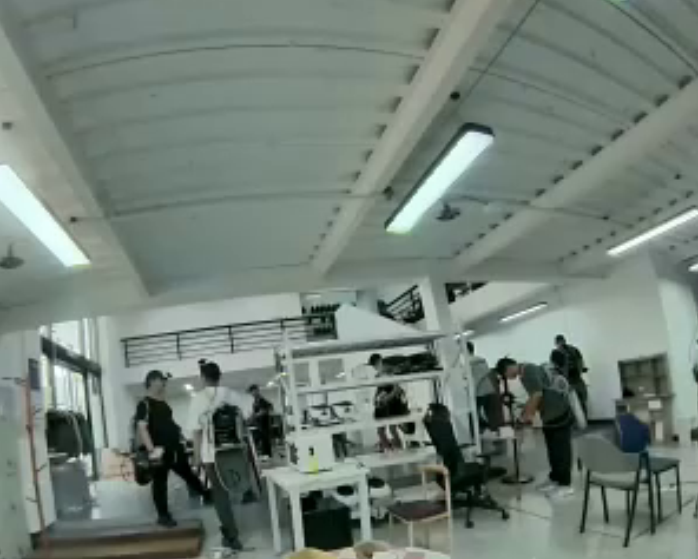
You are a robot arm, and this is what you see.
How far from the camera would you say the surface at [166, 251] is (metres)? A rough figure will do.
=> approx. 3.12 m
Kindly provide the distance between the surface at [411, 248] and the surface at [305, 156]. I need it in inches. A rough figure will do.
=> approx. 90 in
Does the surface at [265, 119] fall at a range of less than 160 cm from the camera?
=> no
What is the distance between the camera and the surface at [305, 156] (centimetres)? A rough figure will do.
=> approx. 258 cm
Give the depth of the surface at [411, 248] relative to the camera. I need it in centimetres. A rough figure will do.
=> approx. 456 cm
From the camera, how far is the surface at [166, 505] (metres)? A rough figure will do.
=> approx. 2.65 m
